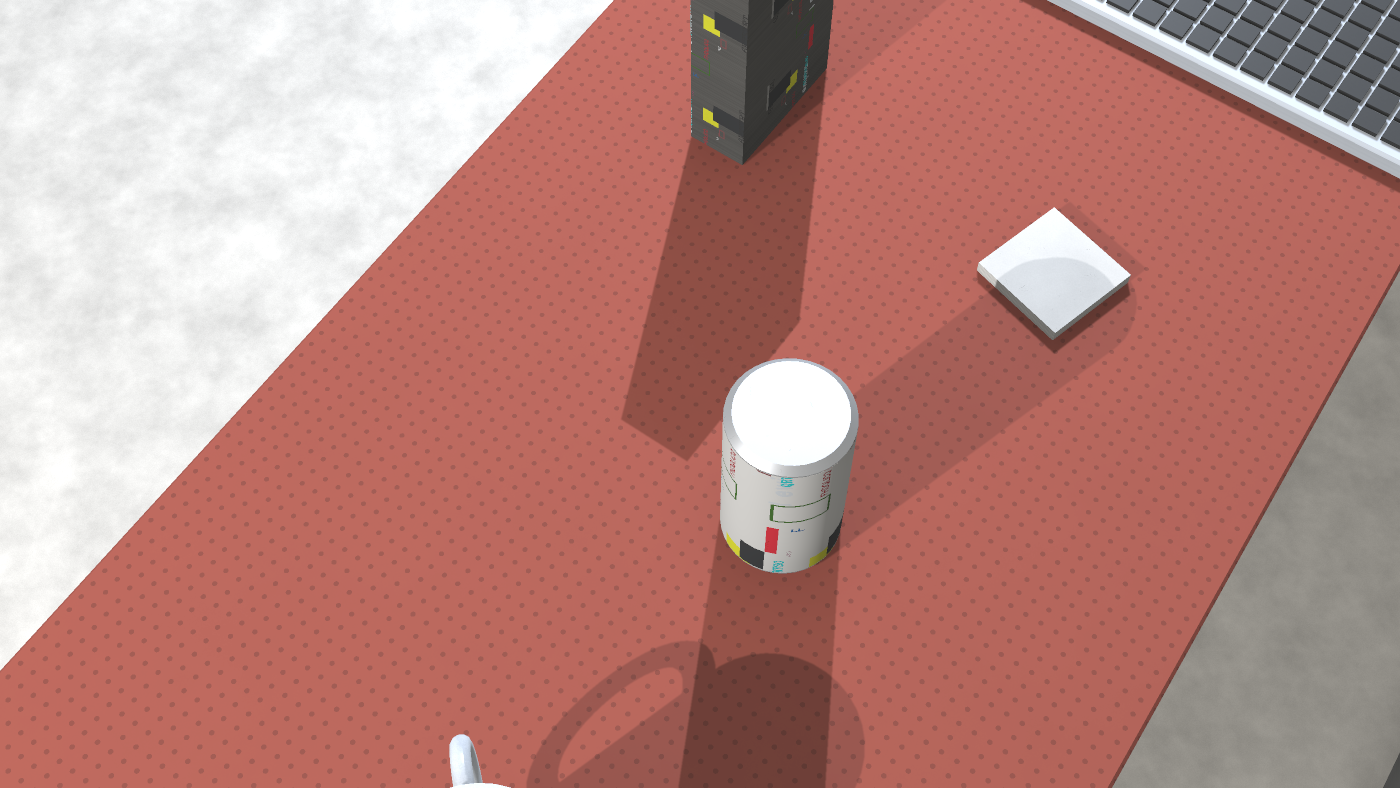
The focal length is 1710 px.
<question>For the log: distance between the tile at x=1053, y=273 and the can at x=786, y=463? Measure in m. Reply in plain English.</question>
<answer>My estimate is 0.273 metres.</answer>
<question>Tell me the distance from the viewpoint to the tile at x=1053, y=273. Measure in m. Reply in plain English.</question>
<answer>Approximately 1.007 metres.</answer>
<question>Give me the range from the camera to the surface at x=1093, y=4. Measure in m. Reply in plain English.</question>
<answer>Somewhere near 1.102 metres.</answer>
